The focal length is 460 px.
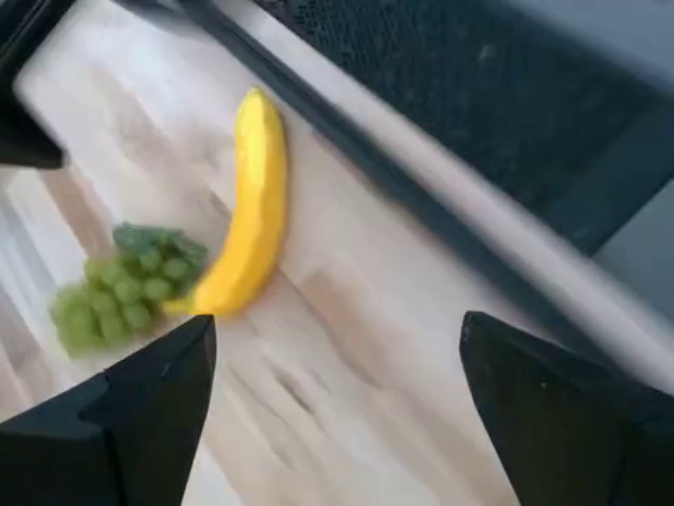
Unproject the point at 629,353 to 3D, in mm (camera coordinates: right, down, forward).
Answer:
(164, 57, 271)

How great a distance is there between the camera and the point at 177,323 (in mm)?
376

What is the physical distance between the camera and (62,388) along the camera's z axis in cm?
39.4

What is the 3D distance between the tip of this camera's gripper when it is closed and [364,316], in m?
0.223

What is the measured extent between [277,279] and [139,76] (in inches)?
10.63

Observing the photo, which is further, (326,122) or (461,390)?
(326,122)

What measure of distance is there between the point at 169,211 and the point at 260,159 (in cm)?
11.3

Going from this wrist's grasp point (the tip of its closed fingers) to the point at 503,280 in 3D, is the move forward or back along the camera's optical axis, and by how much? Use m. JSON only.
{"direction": "forward", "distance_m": 0.188}

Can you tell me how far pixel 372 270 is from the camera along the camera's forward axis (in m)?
0.336

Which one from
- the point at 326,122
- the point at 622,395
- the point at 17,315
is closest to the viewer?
the point at 622,395

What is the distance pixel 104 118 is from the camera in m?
0.452

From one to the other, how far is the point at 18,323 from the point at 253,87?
12.95 inches

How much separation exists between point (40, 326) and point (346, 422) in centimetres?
31.5

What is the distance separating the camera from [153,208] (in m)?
0.407

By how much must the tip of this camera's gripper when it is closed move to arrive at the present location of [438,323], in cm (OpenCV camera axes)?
(6.8, 2.9, 20.5)

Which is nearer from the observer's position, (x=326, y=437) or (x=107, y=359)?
(x=326, y=437)

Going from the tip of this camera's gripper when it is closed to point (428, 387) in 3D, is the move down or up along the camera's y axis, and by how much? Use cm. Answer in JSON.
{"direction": "down", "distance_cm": 7.0}

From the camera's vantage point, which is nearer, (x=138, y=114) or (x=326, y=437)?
(x=326, y=437)

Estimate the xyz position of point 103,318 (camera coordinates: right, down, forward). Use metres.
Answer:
(-0.185, 0.052, 0.344)

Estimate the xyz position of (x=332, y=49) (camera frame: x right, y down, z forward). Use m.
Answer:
(-0.005, -0.172, 0.388)

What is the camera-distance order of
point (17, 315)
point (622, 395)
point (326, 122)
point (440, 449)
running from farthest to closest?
point (17, 315)
point (326, 122)
point (440, 449)
point (622, 395)

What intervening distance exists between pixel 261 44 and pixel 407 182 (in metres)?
0.190

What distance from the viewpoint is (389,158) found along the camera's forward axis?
0.338 meters

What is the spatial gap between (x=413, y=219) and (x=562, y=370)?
262 millimetres

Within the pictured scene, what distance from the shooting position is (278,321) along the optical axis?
0.348 m

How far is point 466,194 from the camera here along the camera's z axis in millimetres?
320

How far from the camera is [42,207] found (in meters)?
0.452
